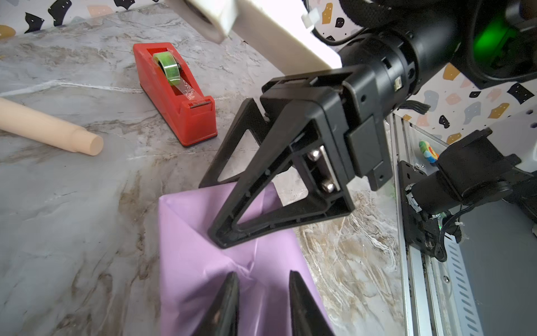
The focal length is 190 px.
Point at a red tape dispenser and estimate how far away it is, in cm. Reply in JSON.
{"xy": [187, 110], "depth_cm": 24.7}
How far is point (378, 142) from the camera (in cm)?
9.6
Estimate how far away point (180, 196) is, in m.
0.113
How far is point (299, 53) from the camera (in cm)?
10.5
